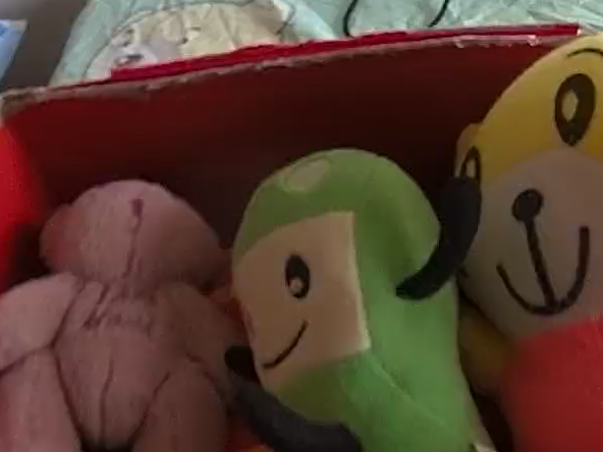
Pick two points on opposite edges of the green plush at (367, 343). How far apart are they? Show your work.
Real size ≈ 6.3 cm
Endpoints: (252, 354), (456, 335)
Apparent size = √((456 − 252)² + (354 − 335)²) = 205 px
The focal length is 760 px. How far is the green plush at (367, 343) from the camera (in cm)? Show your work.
Distance from the camera = focal length × real size / apparent size = 760 × 6.3 / 205 = 23.4 cm
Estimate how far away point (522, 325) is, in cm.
23.1
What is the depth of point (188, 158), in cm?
30.7
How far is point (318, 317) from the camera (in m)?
0.222
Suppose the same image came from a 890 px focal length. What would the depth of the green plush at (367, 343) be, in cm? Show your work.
Distance from the camera = focal length × real size / apparent size = 890 × 6.3 / 205 = 27.4 cm
